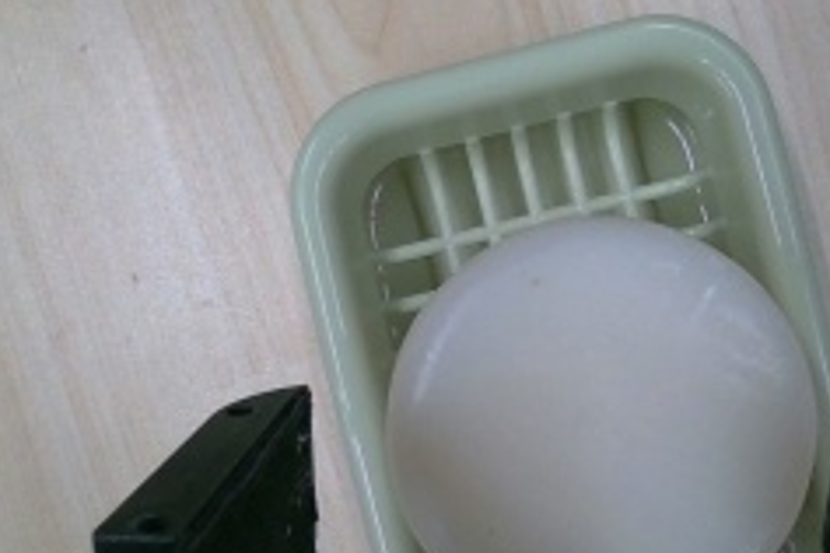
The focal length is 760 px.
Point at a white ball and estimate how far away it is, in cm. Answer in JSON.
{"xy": [604, 428], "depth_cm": 11.1}
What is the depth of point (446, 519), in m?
0.11
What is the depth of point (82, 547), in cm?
16.8
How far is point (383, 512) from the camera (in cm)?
12.8
